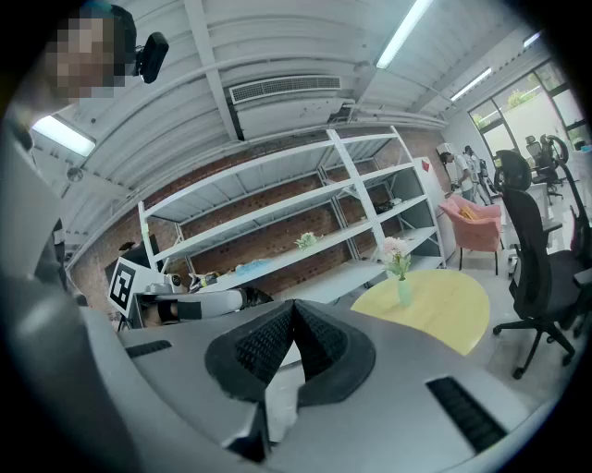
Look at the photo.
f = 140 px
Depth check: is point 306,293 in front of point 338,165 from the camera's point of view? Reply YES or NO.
YES

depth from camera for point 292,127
Around 1.60 metres

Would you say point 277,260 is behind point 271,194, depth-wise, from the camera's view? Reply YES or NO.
NO

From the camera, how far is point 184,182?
Around 1.52 metres

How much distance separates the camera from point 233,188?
Around 1.33 metres

